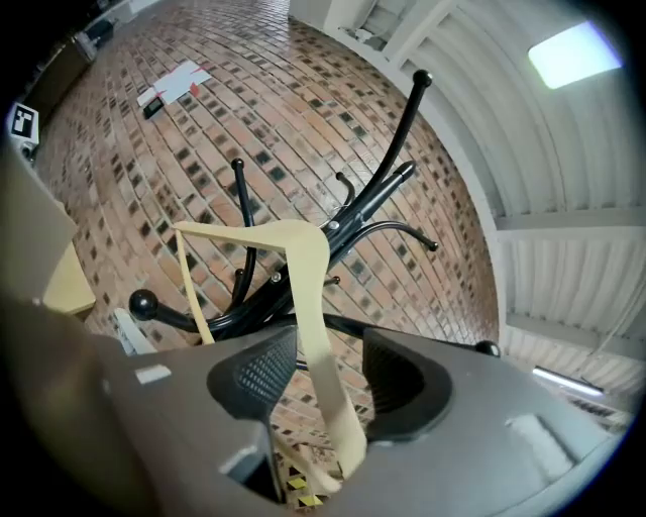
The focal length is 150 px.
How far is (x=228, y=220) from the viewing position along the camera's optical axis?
383 millimetres

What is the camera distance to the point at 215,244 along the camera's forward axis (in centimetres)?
37.6

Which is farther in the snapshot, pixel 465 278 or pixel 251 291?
pixel 465 278

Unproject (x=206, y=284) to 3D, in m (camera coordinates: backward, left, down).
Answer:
(-0.372, 0.343, 0.078)

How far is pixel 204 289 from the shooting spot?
37.1 cm

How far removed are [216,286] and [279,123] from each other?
549mm

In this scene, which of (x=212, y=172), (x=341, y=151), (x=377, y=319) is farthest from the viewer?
(x=377, y=319)

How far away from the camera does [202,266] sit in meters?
0.368

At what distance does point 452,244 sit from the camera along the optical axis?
64.3 centimetres

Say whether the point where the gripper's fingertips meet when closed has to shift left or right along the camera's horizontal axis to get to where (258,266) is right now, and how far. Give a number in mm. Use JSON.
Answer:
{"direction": "left", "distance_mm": 182}

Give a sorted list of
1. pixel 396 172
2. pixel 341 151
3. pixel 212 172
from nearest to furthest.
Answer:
pixel 396 172 < pixel 212 172 < pixel 341 151

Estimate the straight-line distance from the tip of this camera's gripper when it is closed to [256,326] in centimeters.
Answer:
10.1

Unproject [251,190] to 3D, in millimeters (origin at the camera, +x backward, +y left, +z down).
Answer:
(-397, 213, -193)

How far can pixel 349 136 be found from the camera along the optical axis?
0.467 m

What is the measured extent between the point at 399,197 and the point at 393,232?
144 mm

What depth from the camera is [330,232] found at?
0.189 metres

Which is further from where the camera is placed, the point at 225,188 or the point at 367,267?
the point at 367,267

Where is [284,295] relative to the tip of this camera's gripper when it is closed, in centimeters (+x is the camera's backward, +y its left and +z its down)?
(-6.7, 4.2, -0.8)

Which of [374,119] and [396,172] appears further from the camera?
[374,119]

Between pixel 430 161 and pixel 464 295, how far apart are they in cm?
77.2

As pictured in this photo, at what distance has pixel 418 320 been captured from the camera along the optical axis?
596mm

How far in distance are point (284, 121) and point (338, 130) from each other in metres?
0.192

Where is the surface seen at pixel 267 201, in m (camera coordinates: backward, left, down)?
(-0.411, 0.166, -0.160)

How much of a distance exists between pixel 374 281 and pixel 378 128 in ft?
2.002

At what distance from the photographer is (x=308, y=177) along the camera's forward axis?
43.8 centimetres

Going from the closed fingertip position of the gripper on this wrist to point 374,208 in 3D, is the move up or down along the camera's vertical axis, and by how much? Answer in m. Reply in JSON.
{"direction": "up", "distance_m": 0.123}

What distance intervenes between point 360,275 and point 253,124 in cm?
61.6
